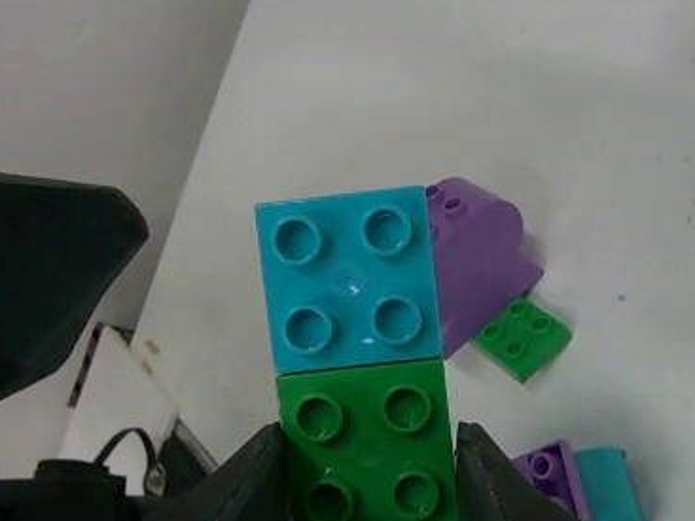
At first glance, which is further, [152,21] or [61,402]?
[61,402]

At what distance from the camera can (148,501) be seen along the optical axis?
0.477m

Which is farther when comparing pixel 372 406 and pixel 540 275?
pixel 540 275

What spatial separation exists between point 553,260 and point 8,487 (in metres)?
0.321

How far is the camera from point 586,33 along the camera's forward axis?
364 mm

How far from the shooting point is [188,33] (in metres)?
0.722

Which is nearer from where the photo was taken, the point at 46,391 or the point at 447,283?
the point at 447,283

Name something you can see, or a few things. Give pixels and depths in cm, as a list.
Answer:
- small green brick (523, 340): 32.5 cm

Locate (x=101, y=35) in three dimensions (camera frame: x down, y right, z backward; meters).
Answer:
(-0.192, -0.211, -0.684)

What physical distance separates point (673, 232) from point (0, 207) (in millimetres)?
245

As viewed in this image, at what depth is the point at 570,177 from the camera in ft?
1.145

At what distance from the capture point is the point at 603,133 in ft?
1.118

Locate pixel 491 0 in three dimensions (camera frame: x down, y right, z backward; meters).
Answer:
(-0.142, 0.080, -0.423)

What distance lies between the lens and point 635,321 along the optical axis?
0.994 ft

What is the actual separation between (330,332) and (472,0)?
0.351 meters

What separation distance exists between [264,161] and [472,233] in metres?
0.299

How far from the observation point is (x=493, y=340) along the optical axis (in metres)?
0.330

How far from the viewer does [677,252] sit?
0.297m
